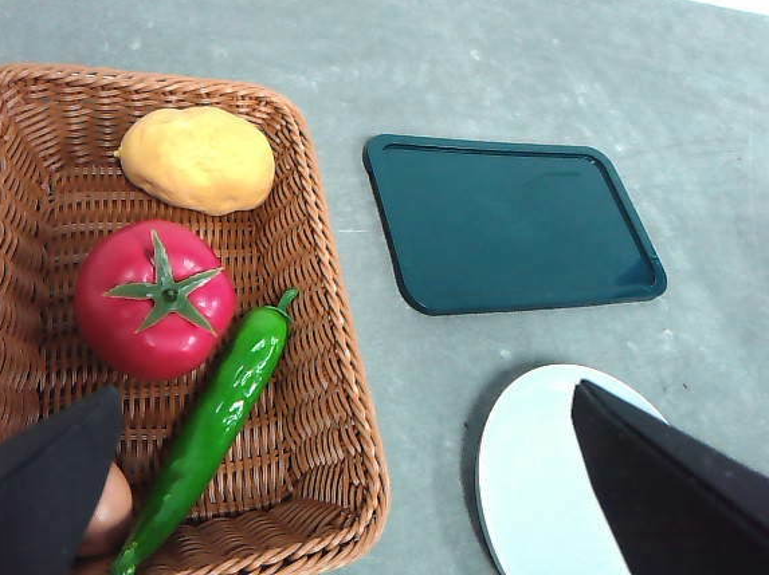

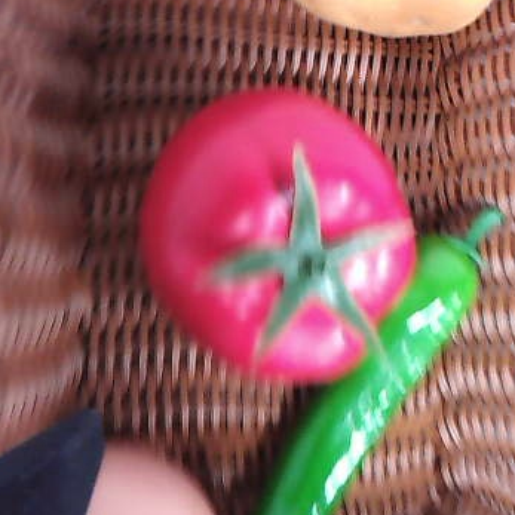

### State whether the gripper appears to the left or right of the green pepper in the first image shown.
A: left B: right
B

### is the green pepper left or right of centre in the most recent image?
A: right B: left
A

